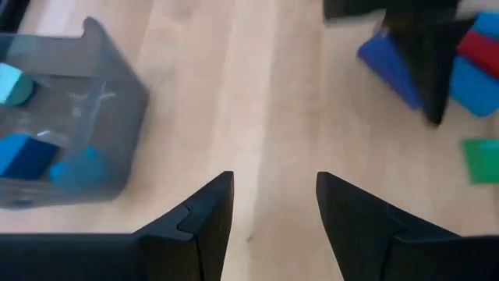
Q: Suppose someone at the camera is told the green block seen at (480, 148) is rightward of the blue block seen at (26, 153). Were they told the truth? Answer in JSON.
A: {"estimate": "yes"}
Q: To keep a tool well away from the blue block seen at (26, 153), on which side of the red block seen at (479, 47) should it wait, right or left in the image? Answer in JSON.
A: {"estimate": "right"}
Q: After mirroring the image left-to-right, is the red block seen at (479, 47) on the right or left side? Answer in JSON.
A: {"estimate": "left"}
